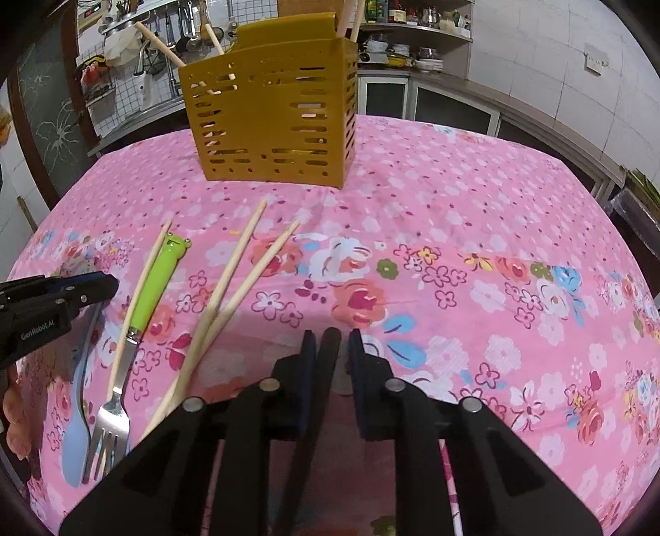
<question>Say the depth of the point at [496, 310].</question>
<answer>around 0.133 meters</answer>
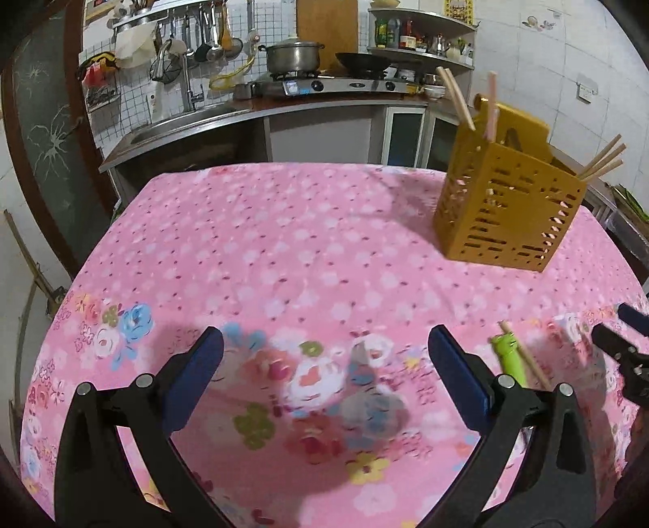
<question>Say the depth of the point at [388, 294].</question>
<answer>around 0.205 meters</answer>
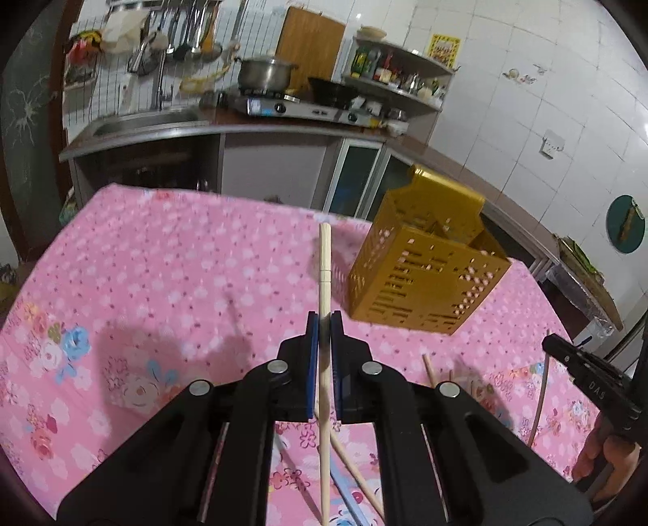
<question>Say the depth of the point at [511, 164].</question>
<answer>around 1.182 meters</answer>
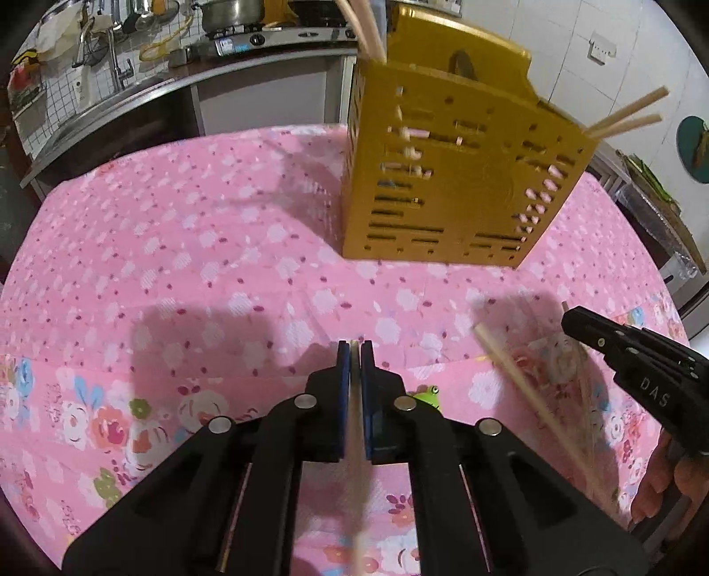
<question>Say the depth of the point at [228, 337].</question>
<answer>around 0.145 meters</answer>
